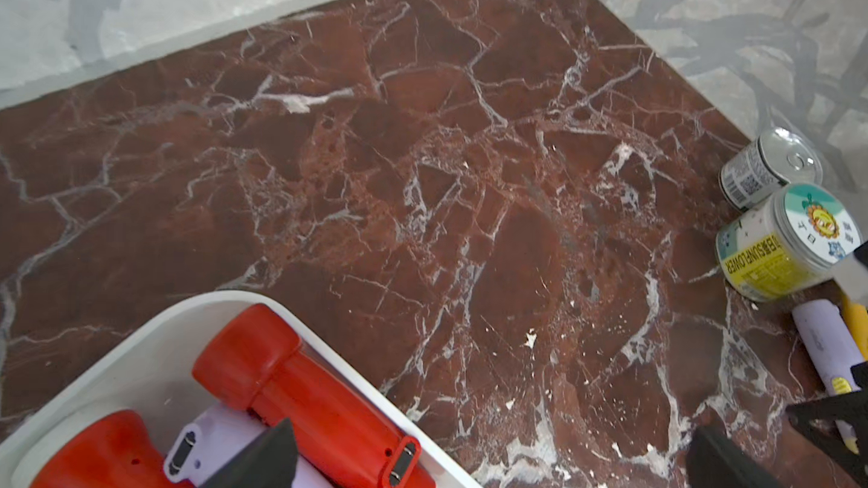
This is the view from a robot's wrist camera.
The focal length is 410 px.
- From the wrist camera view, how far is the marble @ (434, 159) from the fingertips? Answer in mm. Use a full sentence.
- The straight-line distance between the gripper tips and the marble @ (434, 159) is 320 millimetres.
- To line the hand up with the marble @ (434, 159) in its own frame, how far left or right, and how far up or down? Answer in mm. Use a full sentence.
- To line the gripper up with the marble @ (434, 159) in its own frame, it should move 53 millimetres left and 45 millimetres down.
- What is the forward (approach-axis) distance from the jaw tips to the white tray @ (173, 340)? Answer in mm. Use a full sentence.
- The approach-axis offset between the TCP and the white tray is 116 millimetres.
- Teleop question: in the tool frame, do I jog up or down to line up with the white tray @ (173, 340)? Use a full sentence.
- In the gripper frame, the vertical direction toward the white tray @ (173, 340) is down.
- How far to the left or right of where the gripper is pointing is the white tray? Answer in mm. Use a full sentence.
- The left/right gap between the gripper fingers and the white tray measures 182 millimetres left.
